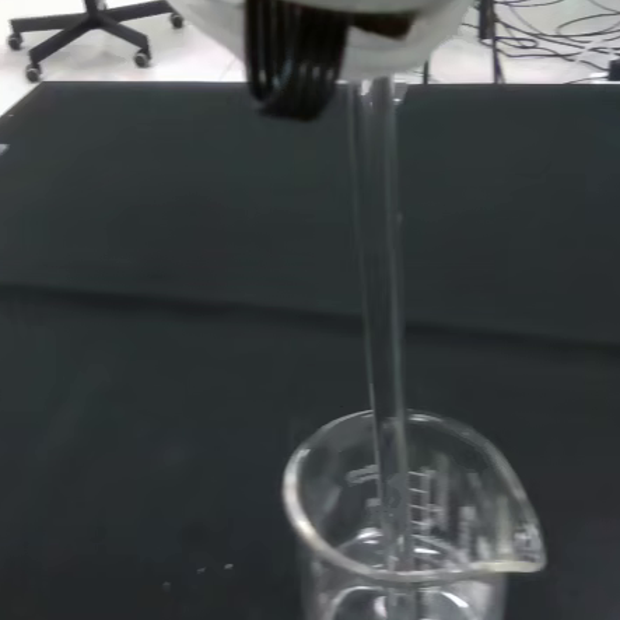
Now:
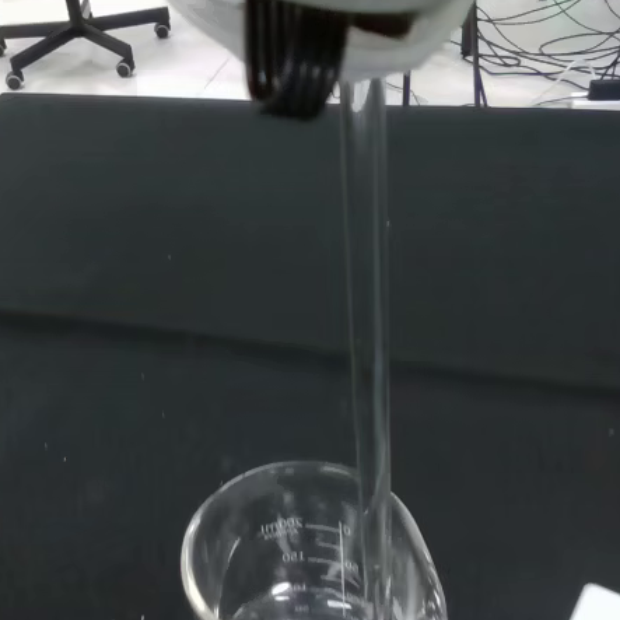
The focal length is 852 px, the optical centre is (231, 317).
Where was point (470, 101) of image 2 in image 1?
[489, 81]
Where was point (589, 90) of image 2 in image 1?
[608, 70]
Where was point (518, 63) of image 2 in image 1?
[535, 45]
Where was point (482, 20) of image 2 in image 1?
[498, 2]
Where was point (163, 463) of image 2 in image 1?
[233, 427]
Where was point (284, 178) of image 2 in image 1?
[328, 157]
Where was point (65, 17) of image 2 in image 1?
[80, 9]
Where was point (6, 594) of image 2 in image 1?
[96, 547]
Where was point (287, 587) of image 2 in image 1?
[374, 532]
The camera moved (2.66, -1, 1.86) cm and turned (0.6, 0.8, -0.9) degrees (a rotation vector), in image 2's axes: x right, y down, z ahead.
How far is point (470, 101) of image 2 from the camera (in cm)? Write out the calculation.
Same point in image 1: (489, 81)
Lens distortion: small
Without the rotation = (489, 81) rotated by (-0.6, -0.8, 0.9) degrees = (479, 95)
Disparity in x = 479 - 470 = 9 px, too small to triangulate
Depth ≈ 247.6 cm
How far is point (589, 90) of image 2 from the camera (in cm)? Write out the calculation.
Same point in image 1: (608, 70)
Lens distortion: small
Without the rotation = (608, 70) rotated by (-0.6, -0.8, 0.9) degrees = (597, 87)
Disparity in x = 597 - 589 = 8 px, too small to triangulate
Depth ≈ 237.1 cm
